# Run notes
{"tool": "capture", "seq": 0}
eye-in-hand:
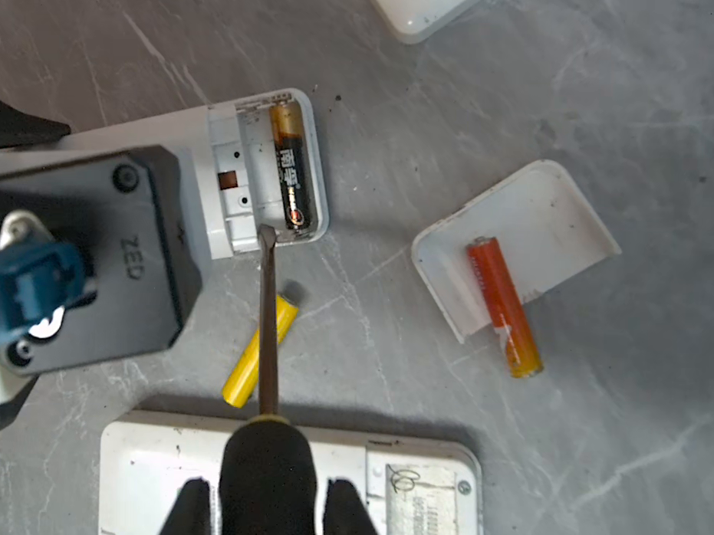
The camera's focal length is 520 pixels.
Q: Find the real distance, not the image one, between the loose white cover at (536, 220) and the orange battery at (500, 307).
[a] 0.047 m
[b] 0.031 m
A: b
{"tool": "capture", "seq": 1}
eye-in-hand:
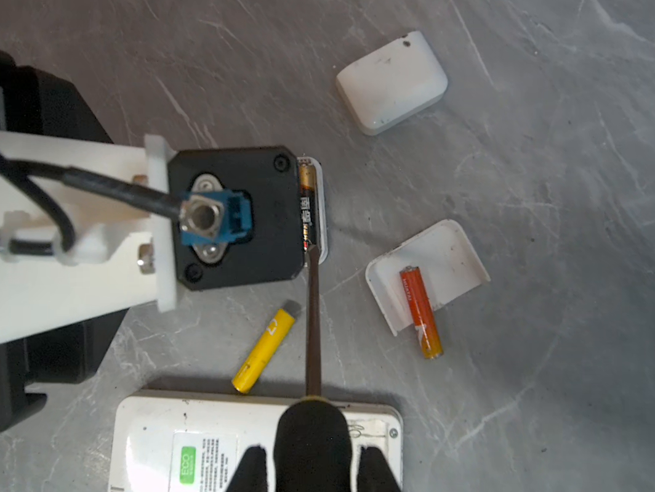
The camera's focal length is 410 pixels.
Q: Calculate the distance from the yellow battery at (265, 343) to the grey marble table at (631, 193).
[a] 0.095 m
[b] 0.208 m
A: b
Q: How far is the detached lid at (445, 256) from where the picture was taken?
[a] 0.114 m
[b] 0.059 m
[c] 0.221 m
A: c
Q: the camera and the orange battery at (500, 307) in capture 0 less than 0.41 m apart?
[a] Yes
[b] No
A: a
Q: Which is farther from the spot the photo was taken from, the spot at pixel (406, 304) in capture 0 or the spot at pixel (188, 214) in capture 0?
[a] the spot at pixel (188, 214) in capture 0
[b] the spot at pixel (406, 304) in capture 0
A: b
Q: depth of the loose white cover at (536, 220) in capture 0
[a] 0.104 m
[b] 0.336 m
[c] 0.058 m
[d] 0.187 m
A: d
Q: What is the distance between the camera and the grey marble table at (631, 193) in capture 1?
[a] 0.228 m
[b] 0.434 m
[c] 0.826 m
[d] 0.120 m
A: a
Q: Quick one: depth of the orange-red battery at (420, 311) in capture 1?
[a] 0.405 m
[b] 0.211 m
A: b
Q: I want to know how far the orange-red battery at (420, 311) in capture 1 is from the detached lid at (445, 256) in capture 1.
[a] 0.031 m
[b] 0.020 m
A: a
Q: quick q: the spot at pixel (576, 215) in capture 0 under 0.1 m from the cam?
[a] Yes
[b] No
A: b
